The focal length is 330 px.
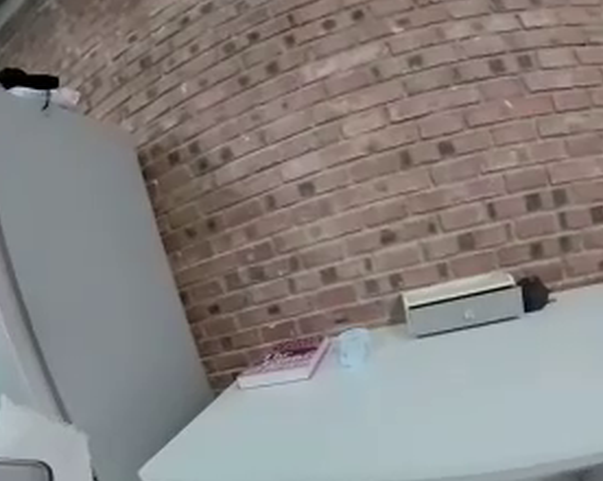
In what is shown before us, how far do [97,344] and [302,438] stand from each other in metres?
0.462

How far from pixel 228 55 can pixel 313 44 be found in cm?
24.4

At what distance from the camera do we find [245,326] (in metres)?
0.941

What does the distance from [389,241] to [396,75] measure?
42.9cm

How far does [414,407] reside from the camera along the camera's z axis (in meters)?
0.386

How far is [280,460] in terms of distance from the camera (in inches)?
12.99

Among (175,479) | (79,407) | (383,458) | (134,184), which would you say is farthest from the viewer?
(134,184)

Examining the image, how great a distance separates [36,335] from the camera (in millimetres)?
441

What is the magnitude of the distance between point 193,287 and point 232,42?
2.423ft

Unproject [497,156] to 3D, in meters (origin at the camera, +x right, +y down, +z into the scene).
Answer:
(0.481, -0.230, 0.811)

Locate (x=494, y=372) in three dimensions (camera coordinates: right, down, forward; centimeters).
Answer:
(28.7, 17.3, 42.5)

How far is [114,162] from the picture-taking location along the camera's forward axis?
2.737 ft

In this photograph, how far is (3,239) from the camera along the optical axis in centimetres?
44.9

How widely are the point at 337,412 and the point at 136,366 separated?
48.1cm

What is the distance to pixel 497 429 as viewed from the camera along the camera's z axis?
0.953 feet

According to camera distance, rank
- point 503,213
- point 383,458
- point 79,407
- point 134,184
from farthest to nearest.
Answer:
point 134,184, point 503,213, point 79,407, point 383,458

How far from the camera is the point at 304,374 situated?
592mm

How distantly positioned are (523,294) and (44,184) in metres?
1.002

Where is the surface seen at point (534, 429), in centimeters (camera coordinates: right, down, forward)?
(24.9, 17.4, 27.1)

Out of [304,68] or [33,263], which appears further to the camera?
[304,68]

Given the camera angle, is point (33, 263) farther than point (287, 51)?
No

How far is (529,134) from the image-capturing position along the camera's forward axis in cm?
79.5

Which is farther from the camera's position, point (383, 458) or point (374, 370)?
point (374, 370)
